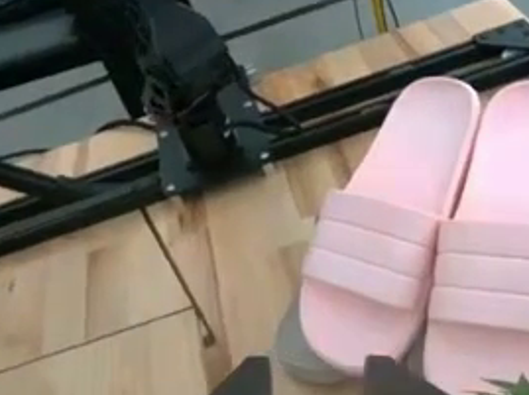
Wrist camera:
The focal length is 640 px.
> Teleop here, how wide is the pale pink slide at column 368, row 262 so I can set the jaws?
9.0 centimetres
